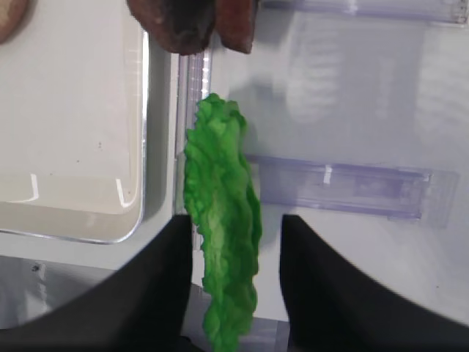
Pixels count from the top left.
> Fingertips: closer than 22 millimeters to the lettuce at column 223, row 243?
no
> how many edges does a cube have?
A cube has 12 edges.
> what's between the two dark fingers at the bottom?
the green lettuce-like piece
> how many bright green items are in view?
There is one bright green item.
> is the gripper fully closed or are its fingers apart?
The gripper's fingers are apart.
